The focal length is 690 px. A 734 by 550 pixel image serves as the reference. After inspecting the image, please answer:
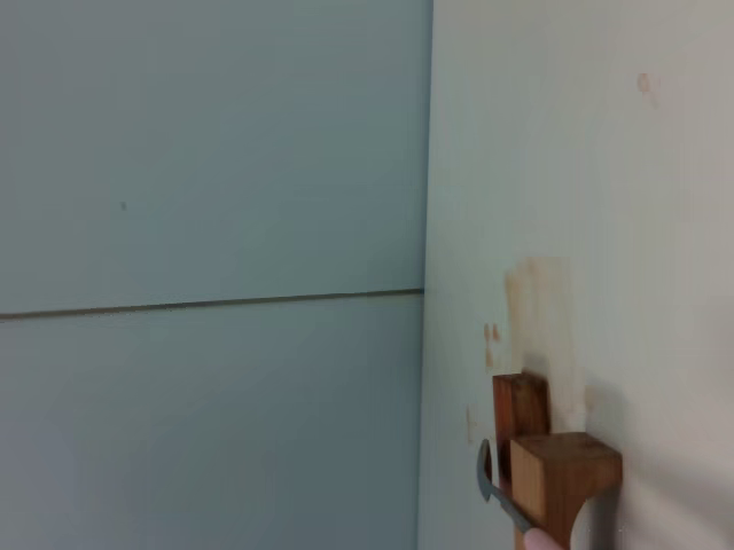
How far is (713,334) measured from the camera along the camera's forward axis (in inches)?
7.45

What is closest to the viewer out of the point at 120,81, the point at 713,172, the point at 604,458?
the point at 713,172

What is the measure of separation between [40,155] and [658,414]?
0.435m

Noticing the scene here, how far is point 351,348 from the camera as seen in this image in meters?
0.557

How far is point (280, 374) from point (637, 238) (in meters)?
0.374

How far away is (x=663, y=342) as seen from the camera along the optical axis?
0.212 m

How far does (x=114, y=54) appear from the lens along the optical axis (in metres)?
0.478

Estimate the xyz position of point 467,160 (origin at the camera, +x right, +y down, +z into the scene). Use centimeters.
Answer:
(5.5, -6.9, 41.6)

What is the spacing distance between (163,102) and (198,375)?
20.6 cm

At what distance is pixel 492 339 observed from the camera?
376 millimetres

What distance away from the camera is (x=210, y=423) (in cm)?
55.2

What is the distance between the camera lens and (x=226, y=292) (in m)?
0.525

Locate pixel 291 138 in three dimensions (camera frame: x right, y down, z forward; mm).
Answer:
(-61, -101, 508)

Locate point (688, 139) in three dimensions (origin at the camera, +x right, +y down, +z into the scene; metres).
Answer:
(0.089, -0.039, 0.198)

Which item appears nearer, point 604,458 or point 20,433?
point 604,458

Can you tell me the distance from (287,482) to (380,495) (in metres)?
0.080

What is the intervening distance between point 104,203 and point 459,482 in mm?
313

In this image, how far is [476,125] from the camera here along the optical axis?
39.4cm

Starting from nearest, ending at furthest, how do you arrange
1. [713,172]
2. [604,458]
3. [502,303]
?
[713,172]
[604,458]
[502,303]

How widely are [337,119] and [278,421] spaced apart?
0.243 m

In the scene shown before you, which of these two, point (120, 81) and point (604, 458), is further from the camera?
point (120, 81)

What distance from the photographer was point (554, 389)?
29.3cm

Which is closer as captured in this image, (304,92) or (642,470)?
(642,470)
